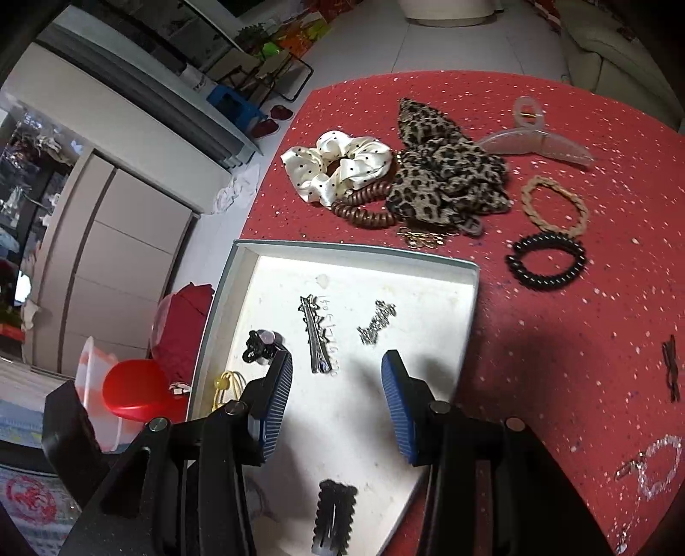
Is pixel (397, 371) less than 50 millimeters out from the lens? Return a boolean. False
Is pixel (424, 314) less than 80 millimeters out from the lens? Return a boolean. False
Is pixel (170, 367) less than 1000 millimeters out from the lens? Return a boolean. True
